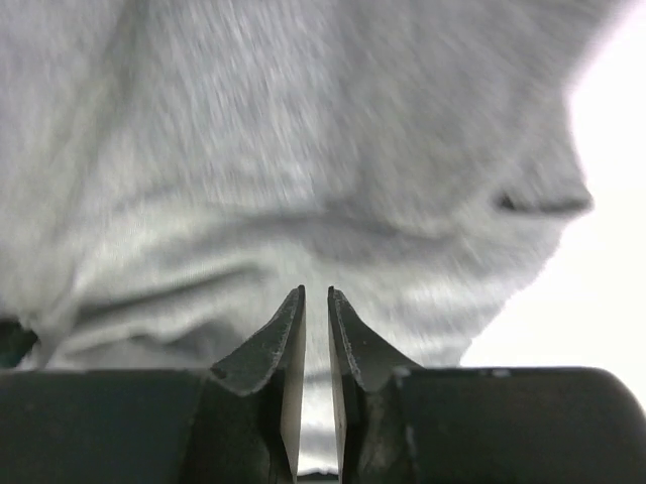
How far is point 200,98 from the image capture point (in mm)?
125

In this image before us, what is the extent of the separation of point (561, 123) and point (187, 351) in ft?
0.601

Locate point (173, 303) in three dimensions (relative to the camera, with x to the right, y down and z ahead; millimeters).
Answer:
(-70, 28, 185)

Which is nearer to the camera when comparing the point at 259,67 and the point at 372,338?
the point at 372,338

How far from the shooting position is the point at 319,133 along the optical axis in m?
0.134

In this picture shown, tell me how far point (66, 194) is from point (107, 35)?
0.063 meters

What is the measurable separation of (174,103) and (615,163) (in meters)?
0.158

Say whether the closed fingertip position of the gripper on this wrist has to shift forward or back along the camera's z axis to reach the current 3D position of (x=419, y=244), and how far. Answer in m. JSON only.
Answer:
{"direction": "forward", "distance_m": 0.019}

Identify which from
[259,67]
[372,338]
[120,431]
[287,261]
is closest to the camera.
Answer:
[120,431]

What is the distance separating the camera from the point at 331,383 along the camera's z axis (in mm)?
235

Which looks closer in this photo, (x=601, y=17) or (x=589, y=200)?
(x=601, y=17)

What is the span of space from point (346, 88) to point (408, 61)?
0.066ft

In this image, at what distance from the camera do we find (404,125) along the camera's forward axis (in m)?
0.133

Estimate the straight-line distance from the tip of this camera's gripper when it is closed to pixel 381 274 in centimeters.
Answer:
4.0

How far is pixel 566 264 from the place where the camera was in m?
0.178

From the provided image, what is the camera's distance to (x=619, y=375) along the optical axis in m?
0.243

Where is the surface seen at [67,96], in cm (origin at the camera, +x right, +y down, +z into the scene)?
(-8.1, -4.7, 12.4)

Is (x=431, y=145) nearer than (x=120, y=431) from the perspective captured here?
No

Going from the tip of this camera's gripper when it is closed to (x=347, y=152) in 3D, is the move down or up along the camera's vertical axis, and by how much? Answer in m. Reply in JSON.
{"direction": "up", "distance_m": 0.052}

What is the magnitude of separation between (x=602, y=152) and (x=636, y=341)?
0.460 feet

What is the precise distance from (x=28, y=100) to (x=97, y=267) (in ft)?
0.242

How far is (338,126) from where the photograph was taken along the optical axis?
0.133m

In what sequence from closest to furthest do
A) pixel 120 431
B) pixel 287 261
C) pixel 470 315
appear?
pixel 120 431, pixel 287 261, pixel 470 315

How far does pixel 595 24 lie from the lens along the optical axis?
0.114 metres

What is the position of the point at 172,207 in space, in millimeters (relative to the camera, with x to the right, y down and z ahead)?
(-57, -14, 152)

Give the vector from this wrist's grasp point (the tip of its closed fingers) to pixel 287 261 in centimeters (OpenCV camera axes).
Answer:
(-1.3, -1.3, 2.2)

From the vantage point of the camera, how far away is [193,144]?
0.136 m
